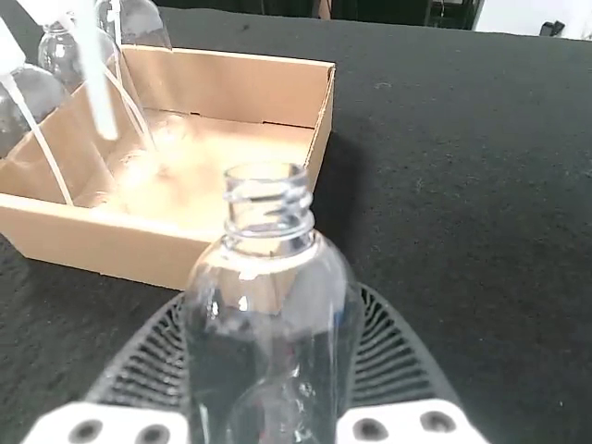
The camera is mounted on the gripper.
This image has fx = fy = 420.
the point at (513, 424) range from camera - 174 millimetres
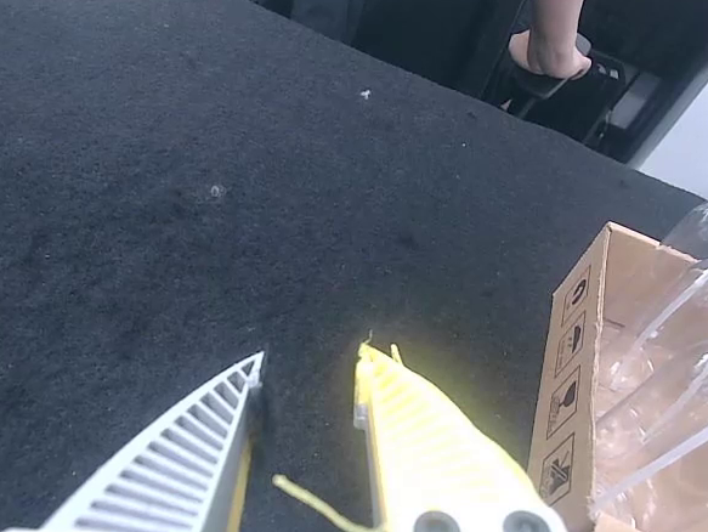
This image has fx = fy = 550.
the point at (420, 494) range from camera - 84 millimetres
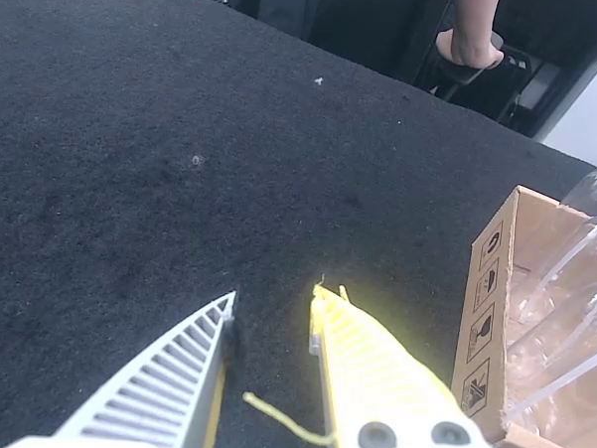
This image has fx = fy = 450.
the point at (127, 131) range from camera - 308 millimetres
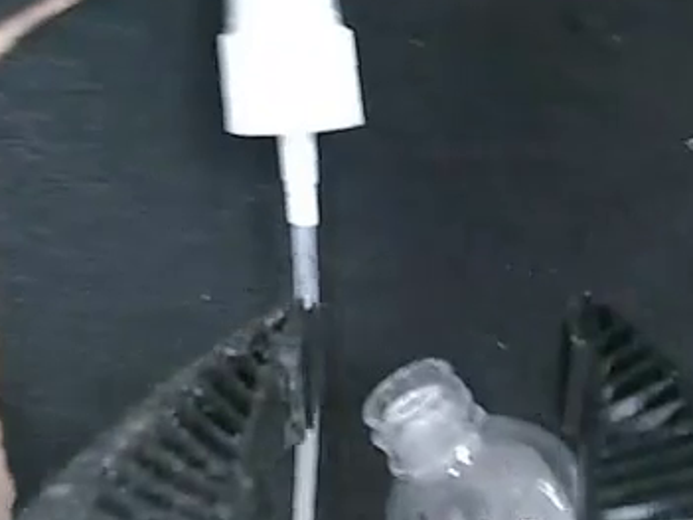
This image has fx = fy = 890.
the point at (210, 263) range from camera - 171 millimetres
